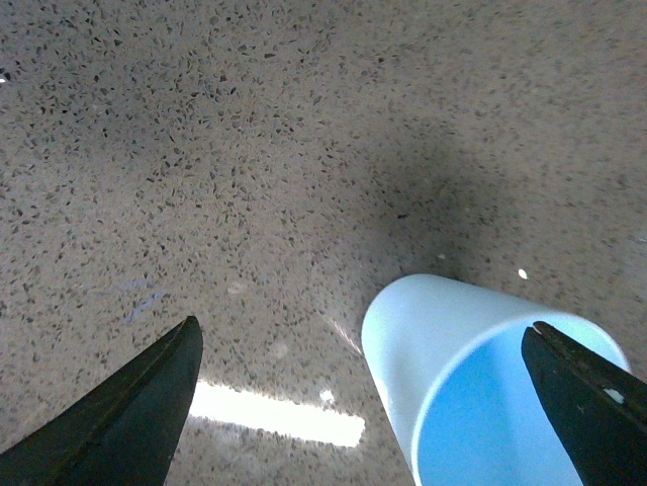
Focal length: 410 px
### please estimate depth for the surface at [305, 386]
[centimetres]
about 19.7 centimetres

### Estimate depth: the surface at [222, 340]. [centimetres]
about 18.4 centimetres

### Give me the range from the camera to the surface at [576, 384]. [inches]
about 3.2 inches

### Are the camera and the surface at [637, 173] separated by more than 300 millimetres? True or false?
false

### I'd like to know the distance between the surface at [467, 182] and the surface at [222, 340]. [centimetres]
about 14.0 centimetres

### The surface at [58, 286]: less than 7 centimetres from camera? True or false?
false

